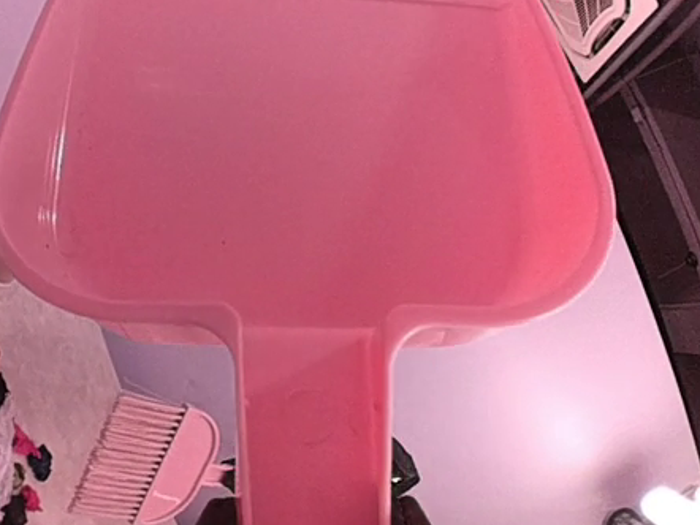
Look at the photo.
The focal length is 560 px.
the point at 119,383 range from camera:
87.9 cm.
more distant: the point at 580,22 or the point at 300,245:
The point at 580,22.
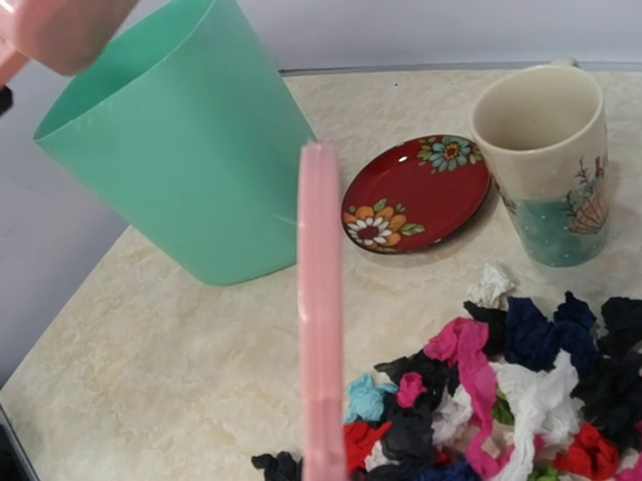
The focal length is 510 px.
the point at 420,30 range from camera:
66.2 cm.
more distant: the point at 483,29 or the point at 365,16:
The point at 365,16.
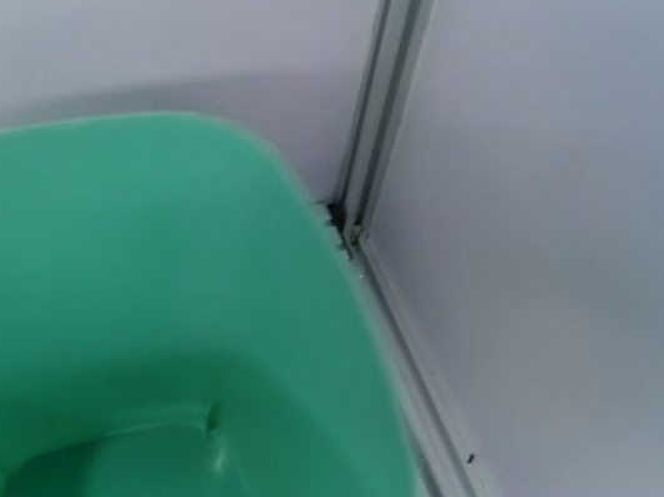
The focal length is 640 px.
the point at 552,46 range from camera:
33.7 cm.
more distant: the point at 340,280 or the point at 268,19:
The point at 268,19.
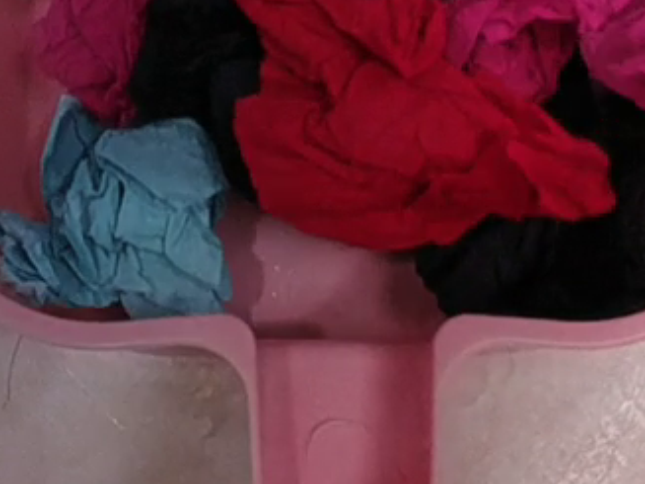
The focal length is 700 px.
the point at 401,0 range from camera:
9.2 cm.
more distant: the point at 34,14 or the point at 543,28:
The point at 34,14.
